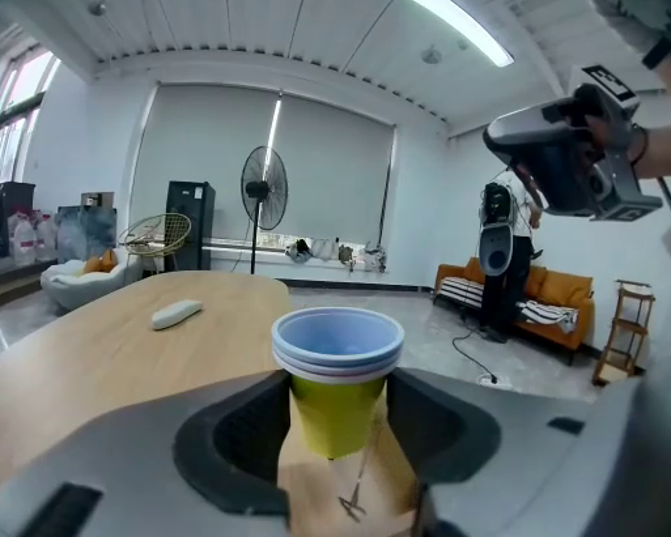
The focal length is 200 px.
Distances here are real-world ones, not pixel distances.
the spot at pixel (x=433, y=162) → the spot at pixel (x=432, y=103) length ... 3.0 ft
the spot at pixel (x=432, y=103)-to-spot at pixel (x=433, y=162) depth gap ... 1.8 ft
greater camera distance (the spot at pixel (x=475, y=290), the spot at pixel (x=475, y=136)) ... the spot at pixel (x=475, y=136)
